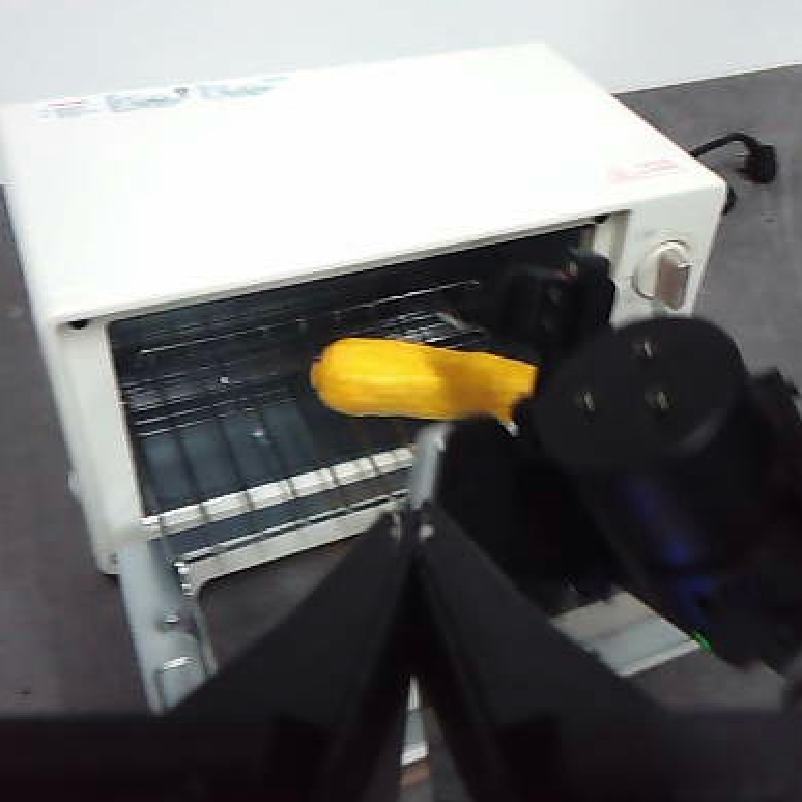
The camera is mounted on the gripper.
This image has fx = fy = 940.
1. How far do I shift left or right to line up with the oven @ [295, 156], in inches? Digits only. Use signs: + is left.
+2.5
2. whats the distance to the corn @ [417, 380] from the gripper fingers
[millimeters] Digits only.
352
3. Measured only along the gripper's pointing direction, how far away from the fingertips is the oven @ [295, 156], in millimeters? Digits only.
397
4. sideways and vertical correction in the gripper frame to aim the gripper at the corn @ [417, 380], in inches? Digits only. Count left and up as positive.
(-0.1, -4.4)
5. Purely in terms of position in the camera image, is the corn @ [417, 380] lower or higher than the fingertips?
higher
